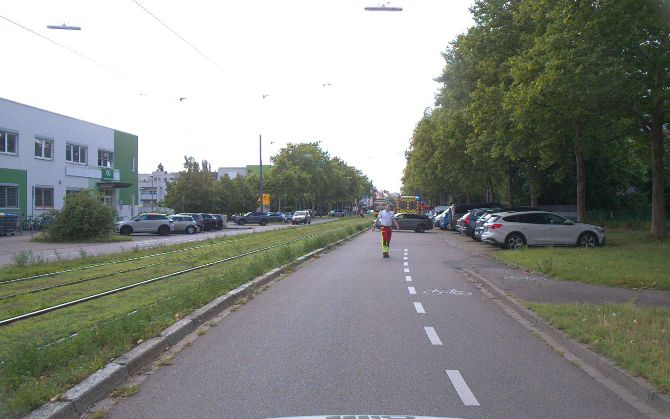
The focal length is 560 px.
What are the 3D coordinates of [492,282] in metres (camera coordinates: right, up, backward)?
(2.99, -1.42, -11.05)

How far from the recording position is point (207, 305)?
8.11 m

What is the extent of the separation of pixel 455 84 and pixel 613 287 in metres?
22.5

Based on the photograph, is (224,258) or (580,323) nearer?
(580,323)

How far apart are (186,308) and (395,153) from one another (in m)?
66.0

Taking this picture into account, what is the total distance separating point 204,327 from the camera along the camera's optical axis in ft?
23.8

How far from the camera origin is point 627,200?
46.5 m

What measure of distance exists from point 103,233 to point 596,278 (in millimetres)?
29000

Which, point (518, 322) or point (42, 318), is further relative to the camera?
point (42, 318)

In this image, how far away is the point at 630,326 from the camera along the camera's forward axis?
666 cm

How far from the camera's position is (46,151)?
156ft

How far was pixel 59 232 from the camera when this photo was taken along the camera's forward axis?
31566mm

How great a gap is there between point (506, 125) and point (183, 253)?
527 inches

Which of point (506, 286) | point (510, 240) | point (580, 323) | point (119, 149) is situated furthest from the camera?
point (119, 149)

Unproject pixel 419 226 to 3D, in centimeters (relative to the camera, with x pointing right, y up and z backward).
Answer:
(607, -148, -4343)

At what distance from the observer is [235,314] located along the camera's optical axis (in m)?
8.02

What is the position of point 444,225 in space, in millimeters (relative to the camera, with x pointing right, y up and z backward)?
(8670, -1487, -46905)

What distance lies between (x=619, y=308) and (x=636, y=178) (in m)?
43.4

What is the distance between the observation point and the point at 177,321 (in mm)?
7180

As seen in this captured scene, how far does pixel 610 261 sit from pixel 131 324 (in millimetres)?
11485

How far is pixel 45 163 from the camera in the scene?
150 ft

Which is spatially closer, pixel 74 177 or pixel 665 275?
pixel 665 275

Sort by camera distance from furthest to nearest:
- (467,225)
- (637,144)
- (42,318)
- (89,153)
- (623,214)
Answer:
(89,153) > (623,214) > (637,144) > (467,225) > (42,318)
